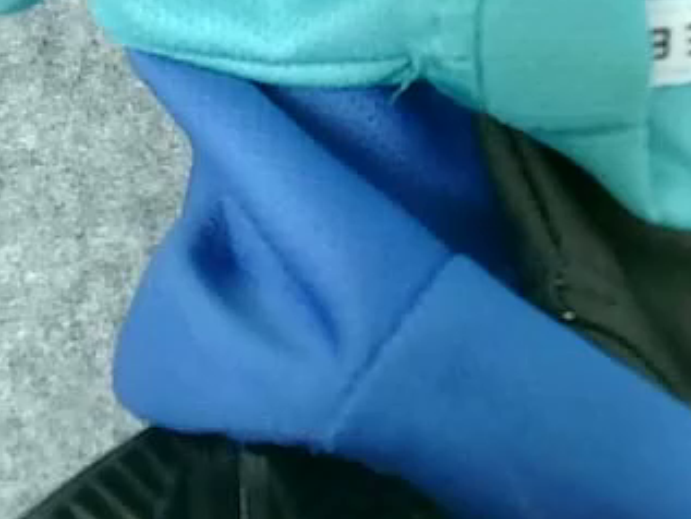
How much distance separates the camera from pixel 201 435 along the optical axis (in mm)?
123

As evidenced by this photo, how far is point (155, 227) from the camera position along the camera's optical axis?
0.161m

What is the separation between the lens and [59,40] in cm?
17.1

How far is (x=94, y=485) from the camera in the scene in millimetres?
110

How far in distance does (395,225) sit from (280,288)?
0.016m

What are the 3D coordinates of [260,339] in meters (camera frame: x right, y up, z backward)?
(-0.010, -0.010, -0.119)

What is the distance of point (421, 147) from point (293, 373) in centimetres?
3.5

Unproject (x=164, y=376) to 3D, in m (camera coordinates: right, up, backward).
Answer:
(-0.023, -0.015, -0.125)

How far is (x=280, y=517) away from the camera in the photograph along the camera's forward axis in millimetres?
117

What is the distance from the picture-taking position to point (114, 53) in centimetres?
17.0

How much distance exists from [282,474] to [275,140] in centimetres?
4.0

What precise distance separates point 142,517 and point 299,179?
0.139 feet

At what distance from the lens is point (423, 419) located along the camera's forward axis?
116mm

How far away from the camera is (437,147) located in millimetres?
131

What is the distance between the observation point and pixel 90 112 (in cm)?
16.8

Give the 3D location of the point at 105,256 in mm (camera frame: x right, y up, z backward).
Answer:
(-40, 1, -160)

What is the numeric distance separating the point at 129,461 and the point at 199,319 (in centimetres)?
1.9

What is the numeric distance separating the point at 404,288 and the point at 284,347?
1.6 centimetres
